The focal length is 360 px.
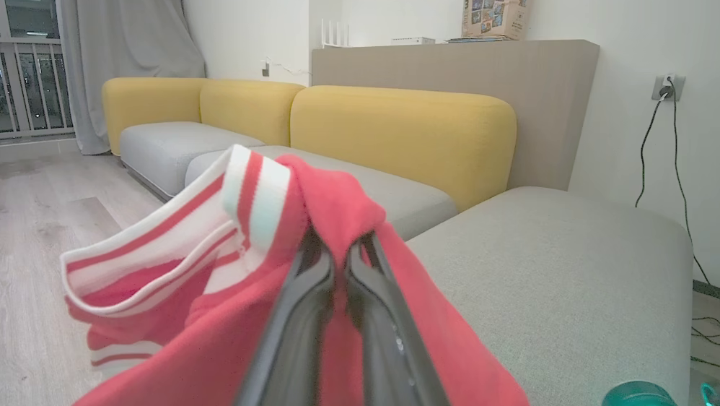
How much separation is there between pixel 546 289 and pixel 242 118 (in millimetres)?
2053

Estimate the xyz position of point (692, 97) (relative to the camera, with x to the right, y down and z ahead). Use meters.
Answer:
(1.179, -0.373, 1.214)

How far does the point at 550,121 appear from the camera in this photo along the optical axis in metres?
1.311

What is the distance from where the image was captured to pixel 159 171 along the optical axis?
181.9 cm

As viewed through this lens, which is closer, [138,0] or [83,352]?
[83,352]

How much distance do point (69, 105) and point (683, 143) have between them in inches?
160.61

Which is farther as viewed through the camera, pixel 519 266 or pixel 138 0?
pixel 138 0

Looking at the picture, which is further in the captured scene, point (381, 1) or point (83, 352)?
point (381, 1)

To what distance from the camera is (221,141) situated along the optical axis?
1836 millimetres

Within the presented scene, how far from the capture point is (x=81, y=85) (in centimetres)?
269.8

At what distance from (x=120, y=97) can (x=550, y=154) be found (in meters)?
2.633

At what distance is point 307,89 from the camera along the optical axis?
1.906 meters

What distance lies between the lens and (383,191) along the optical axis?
1175 mm

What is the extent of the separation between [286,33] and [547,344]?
91.10 inches

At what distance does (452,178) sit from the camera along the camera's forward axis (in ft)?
4.365

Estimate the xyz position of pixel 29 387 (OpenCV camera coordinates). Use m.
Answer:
(-0.792, 0.445, 0.810)

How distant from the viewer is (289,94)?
6.418ft

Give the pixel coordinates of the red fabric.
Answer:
[236, 219]
